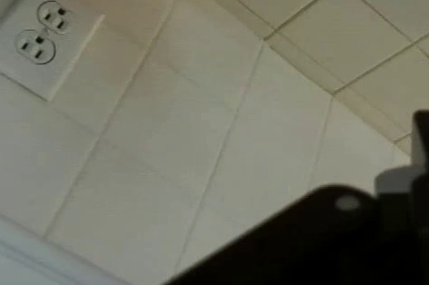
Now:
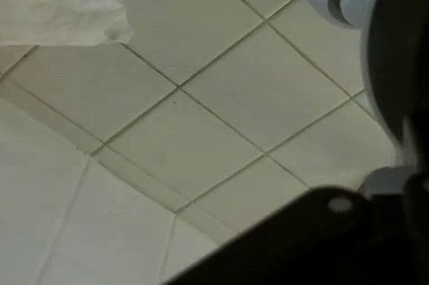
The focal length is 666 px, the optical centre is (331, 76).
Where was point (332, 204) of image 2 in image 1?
on the gripper
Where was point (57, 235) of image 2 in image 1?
[240, 102]
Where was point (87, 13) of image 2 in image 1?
out of view
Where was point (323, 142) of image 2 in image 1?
out of view
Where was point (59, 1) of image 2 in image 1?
out of view
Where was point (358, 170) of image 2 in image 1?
out of view
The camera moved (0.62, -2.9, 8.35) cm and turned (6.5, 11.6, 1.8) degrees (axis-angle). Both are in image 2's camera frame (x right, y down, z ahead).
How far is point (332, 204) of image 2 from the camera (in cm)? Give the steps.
In image 1: it moves with the camera, so can't triangulate
Depth by eye ≈ 11.8 cm
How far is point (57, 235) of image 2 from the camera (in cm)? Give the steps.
In image 1: (240, 102)
Lens distortion: small
With the camera's turn undone = (240, 102) rotated by (-6.5, -11.6, -1.8) degrees = (97, 187)
Shift in y = 187 - 235 = -48 px
Pixels from centre = 187 - 76 = 111 px
Depth = (focal length × move down - pixels from centre × move ahead) / shift = (666 × (-2.9) - 111 × 8.35) / (-48) = (-1931.4 - 926.85) / (-48) = -2858.25 / (-48) = 59.5 cm
